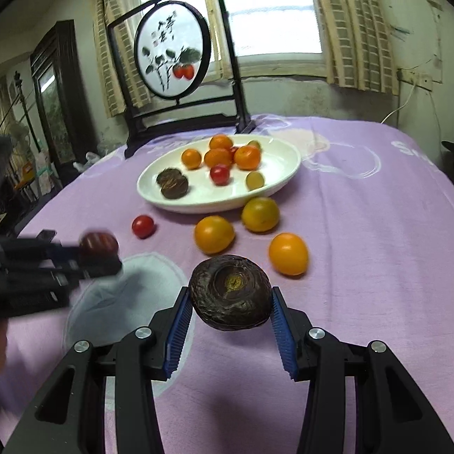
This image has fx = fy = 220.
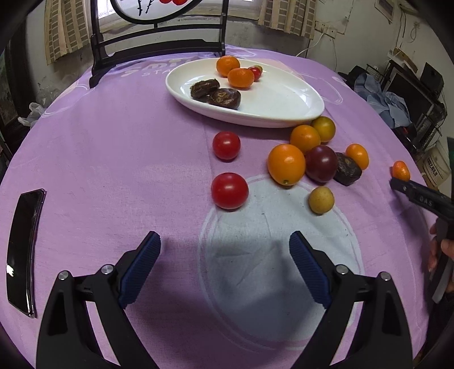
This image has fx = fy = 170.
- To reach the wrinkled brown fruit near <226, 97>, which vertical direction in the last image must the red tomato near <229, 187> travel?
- Up.
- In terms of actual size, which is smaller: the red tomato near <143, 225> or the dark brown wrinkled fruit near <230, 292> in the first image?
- The red tomato.
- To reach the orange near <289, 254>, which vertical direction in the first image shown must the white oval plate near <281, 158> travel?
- Down.
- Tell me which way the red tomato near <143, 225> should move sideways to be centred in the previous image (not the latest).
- Right.
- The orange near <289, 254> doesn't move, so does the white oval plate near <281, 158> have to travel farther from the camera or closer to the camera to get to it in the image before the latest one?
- Closer.
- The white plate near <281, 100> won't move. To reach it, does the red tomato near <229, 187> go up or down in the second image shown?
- Up.
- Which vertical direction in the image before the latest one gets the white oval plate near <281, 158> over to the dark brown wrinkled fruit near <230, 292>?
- Down.
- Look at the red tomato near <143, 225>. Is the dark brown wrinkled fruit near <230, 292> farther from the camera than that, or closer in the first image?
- Closer.
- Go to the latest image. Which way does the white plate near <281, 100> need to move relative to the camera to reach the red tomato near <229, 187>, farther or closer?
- Closer.
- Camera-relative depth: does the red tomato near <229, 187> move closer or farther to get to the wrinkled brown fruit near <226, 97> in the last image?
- Farther.
